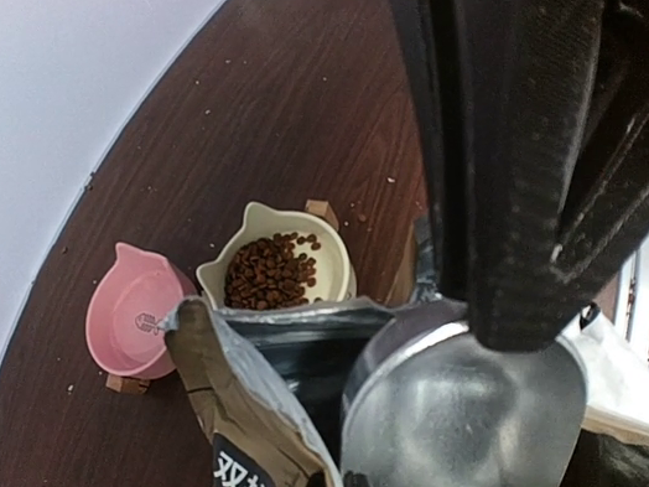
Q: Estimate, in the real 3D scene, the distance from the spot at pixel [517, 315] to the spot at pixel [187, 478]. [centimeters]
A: Looks like 38.8 centimeters.
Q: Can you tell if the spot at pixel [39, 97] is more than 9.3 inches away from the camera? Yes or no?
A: yes
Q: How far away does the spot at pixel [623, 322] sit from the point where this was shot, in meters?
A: About 0.301 meters from the camera.
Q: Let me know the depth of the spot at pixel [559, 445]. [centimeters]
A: I'd say 7.7 centimeters.
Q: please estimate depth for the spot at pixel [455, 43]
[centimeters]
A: Looks like 5.4 centimeters.
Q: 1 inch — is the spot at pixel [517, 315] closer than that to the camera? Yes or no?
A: no
